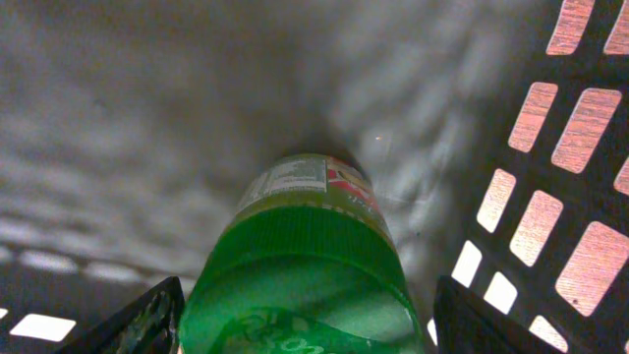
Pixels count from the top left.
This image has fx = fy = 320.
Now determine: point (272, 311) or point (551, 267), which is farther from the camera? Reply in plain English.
Looking at point (272, 311) and point (551, 267), the one further back is point (551, 267).
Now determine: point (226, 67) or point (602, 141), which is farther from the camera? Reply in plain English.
Looking at point (226, 67) and point (602, 141), the one further back is point (226, 67).
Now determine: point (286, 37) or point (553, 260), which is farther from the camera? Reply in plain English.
Looking at point (286, 37) and point (553, 260), the one further back is point (286, 37).
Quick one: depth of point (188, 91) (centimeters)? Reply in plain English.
From the lens, point (188, 91) is about 14.7 cm away.
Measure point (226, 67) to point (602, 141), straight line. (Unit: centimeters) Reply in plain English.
The real-world distance between point (226, 67) and point (602, 141) is approximately 13.9 cm.
